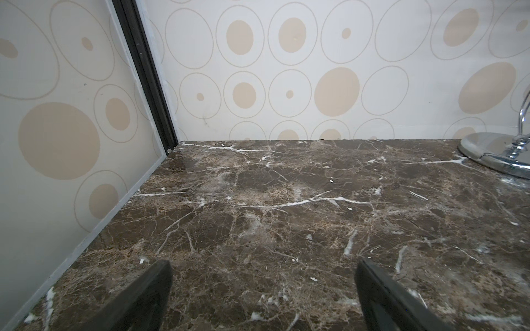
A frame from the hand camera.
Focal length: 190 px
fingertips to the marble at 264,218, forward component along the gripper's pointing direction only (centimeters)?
14.4 cm

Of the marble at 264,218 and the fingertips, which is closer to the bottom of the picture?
the fingertips

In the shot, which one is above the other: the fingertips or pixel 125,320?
the fingertips

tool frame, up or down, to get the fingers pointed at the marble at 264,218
down

